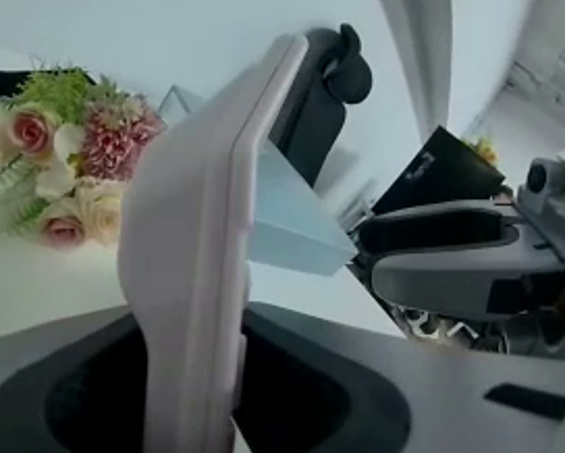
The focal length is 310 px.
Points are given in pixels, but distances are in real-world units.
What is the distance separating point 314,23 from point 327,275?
64.8cm

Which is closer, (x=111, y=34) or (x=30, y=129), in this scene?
(x=30, y=129)

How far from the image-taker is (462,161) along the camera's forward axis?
4.263ft

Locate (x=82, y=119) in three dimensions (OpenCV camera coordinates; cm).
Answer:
(-12.6, -6.5, 16.3)

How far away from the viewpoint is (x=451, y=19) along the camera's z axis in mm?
973

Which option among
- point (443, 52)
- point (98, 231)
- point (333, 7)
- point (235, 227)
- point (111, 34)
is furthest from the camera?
point (443, 52)

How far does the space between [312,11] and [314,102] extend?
0.787 feet

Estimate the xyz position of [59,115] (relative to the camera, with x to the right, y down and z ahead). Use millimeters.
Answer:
(-136, -65, 151)

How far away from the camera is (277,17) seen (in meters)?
0.636

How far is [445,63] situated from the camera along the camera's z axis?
1.373 meters

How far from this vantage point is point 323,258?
0.444 meters

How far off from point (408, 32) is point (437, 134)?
0.442m

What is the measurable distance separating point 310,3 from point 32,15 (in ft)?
2.106

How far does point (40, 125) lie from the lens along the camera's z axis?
0.143 metres

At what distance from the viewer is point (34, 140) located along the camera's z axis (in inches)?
5.73

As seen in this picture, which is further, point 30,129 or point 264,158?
point 264,158

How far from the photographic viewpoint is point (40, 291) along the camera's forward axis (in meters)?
0.156

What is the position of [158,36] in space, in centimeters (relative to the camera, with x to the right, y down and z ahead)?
(-21.2, -34.3, 46.7)

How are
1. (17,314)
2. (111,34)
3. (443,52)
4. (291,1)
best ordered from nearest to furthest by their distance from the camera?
(17,314) < (111,34) < (291,1) < (443,52)

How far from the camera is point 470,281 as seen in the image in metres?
0.157

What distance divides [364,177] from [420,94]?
68.7cm

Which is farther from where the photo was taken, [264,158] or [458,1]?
[458,1]

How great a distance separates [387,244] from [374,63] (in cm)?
115.0
